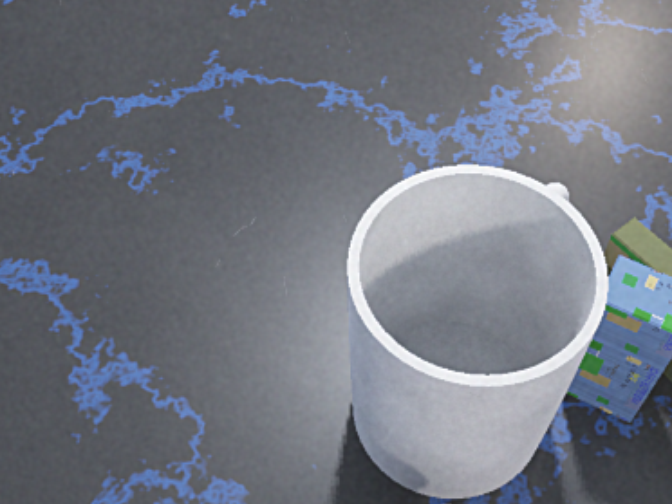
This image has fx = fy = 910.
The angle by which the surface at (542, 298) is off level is 89°.
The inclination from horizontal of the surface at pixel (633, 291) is 0°.
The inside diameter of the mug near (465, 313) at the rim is 83 millimeters.
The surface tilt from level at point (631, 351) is 90°.
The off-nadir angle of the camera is 33°.
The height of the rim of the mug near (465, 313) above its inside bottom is 111 millimeters.
